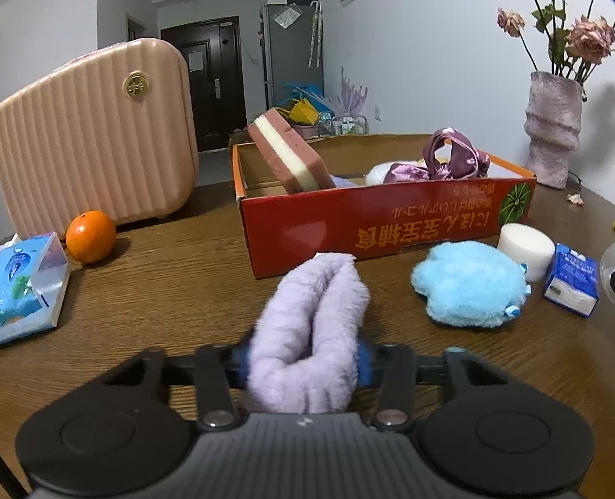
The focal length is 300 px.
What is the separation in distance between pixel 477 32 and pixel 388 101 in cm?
82.2

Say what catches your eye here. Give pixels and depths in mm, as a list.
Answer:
- pink-and-cream sponge (288, 152): 212 mm
- white foam cylinder (527, 248): 210 mm
- bench (181, 295): 228 mm
- red cardboard box (387, 220): 241 mm
- folded lilac fleece cloth (308, 331): 124 mm

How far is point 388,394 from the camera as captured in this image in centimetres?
7.0

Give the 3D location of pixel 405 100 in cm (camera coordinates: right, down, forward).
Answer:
(51.5, -79.4, 137.5)

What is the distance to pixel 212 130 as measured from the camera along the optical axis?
423.6 cm

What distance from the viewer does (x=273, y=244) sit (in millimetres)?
226

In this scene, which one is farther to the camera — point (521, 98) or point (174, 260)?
point (521, 98)

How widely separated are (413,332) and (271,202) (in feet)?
0.436

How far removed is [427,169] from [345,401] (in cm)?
26.1

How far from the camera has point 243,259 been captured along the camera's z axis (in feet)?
0.883

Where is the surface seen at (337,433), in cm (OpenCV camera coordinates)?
(0.6, 3.9, 5.4)

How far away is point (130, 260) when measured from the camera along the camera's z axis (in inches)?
10.92

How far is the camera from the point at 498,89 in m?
0.758

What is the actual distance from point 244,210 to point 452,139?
7.55 inches

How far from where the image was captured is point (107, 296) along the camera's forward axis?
0.743ft

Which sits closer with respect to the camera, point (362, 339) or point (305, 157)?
point (362, 339)

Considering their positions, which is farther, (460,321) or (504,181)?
(504,181)

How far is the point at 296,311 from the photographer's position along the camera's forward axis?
12.9cm
